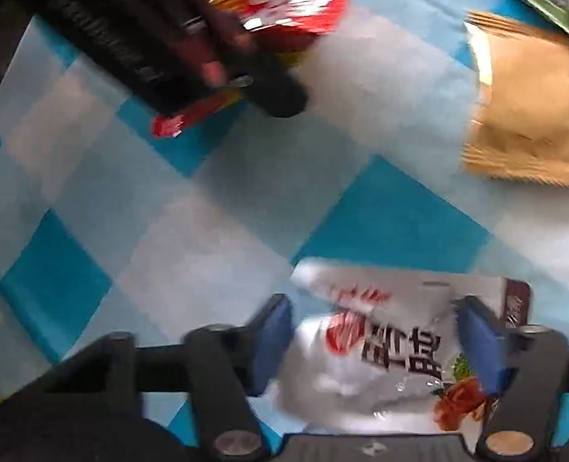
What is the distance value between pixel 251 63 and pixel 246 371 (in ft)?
0.286

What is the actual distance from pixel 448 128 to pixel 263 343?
115mm

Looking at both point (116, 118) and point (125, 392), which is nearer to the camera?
point (125, 392)

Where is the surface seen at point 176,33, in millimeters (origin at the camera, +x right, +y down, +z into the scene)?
(-28, -46, 103)

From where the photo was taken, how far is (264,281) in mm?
175

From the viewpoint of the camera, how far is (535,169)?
15.3cm

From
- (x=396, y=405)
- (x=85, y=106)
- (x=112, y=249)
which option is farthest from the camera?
(x=85, y=106)

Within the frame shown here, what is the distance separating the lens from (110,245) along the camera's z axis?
0.193 m

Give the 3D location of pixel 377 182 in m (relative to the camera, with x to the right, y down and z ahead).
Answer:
(0.035, -0.018, 0.173)

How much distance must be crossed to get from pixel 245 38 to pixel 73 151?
125mm

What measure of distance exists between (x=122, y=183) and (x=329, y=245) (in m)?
0.098

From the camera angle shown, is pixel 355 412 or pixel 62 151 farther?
pixel 62 151

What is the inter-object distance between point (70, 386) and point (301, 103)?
0.121 metres

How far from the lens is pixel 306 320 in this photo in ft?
0.531

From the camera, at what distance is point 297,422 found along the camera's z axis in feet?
0.514

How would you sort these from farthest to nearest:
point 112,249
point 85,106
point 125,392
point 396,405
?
1. point 85,106
2. point 112,249
3. point 396,405
4. point 125,392

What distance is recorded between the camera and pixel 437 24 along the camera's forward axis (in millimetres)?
184

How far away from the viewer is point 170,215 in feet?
0.623

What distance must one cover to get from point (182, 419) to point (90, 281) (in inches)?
2.82

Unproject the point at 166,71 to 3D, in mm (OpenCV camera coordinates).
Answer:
(-30, -38, 105)

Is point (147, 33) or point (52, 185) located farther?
point (52, 185)

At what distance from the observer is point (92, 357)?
84 millimetres

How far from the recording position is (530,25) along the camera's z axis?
17.0cm
